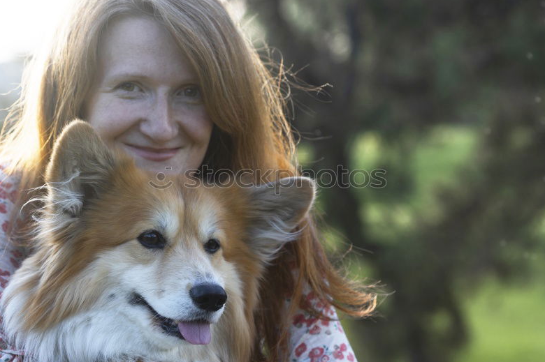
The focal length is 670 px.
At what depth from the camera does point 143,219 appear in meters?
2.18

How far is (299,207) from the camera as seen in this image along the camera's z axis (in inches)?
95.0

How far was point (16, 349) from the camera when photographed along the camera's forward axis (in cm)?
208

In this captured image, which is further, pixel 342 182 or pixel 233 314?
pixel 342 182

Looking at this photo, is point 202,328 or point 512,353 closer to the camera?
point 202,328

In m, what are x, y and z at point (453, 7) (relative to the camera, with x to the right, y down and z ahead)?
(1.22, -1.17, 4.52)

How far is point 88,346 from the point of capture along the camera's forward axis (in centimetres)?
212

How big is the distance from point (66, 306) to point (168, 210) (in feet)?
1.44

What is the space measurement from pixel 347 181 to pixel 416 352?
164 cm

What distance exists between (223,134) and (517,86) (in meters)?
2.64

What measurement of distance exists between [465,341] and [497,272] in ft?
2.58

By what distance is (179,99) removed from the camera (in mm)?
2415

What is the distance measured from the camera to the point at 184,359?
7.12 ft

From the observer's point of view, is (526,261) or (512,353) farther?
(512,353)

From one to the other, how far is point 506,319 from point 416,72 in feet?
18.1

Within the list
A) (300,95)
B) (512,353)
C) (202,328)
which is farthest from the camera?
(512,353)

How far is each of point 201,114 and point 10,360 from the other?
104 cm

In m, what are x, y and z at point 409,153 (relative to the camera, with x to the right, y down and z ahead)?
(0.99, -0.20, 4.87)

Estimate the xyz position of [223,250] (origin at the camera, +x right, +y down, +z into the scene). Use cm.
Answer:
(-17, 25, 235)

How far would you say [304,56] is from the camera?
4700 millimetres

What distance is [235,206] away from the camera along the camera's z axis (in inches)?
95.9

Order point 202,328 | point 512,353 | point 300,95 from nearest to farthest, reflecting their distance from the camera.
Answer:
point 202,328 < point 300,95 < point 512,353

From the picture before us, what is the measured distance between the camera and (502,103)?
4577 millimetres
